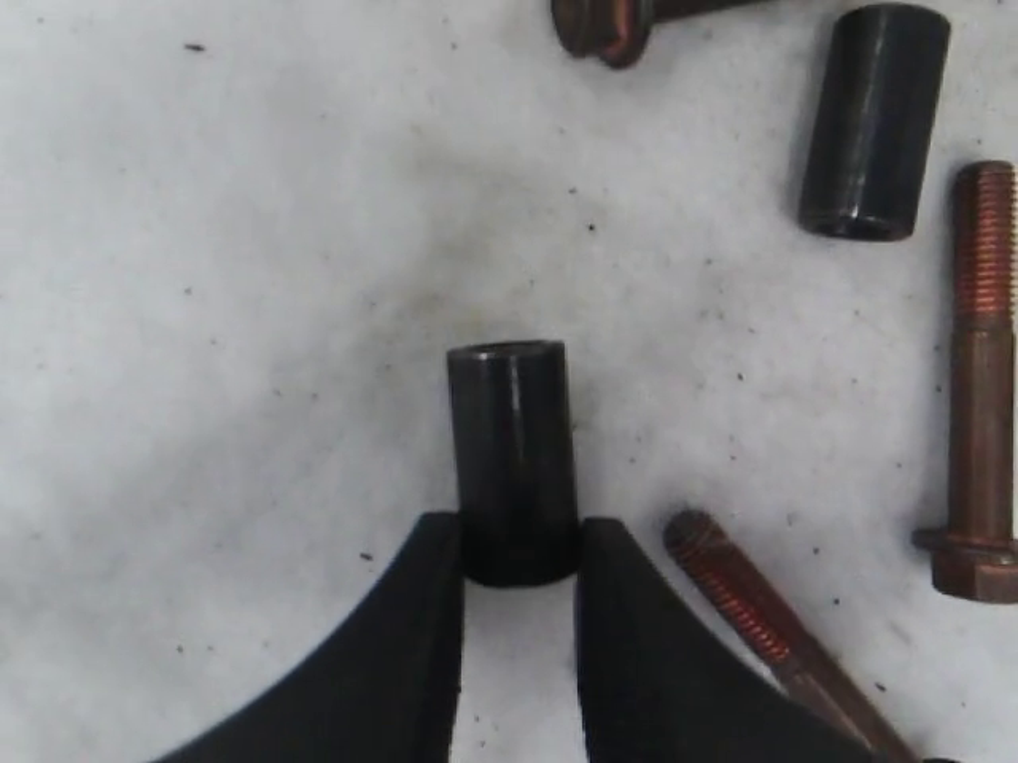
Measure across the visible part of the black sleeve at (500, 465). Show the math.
Actual size ≈ 1.7 cm
Endpoints: (457, 469), (572, 459)
Apparent size = √((572 - 457)² + (469 - 459)²) = 115 px
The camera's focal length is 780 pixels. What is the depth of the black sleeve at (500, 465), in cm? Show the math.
Distance = focal length · actual size / apparent size = 780 · 1.7 / 115 = 11.5 cm
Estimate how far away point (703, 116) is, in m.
0.13
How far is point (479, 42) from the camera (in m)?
0.12
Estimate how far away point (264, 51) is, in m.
0.12
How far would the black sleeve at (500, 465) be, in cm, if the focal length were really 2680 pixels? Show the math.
Distance = focal length · actual size / apparent size = 2680 · 1.7 / 115 = 39.6 cm
